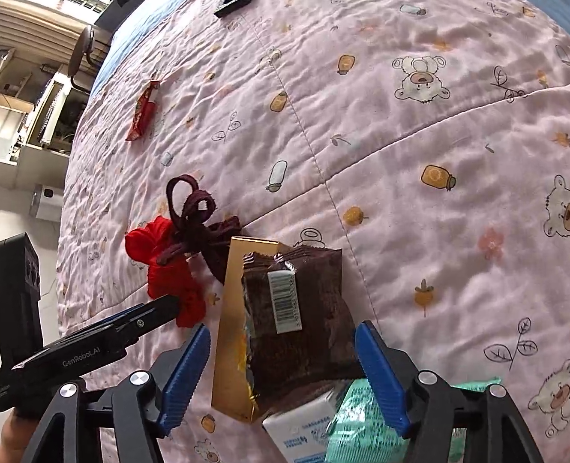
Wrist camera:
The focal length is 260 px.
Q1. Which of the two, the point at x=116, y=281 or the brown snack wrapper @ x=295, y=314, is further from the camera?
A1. The point at x=116, y=281 lies farther out.

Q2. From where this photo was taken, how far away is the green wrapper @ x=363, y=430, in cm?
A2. The green wrapper @ x=363, y=430 sits about 9.5 cm away.

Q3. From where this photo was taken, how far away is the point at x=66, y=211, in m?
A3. Roughly 0.510 m.

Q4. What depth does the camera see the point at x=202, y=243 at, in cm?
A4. 20.0 cm.

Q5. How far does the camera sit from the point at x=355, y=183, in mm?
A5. Somewhere near 175 mm.

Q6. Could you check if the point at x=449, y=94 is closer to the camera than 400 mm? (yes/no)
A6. Yes

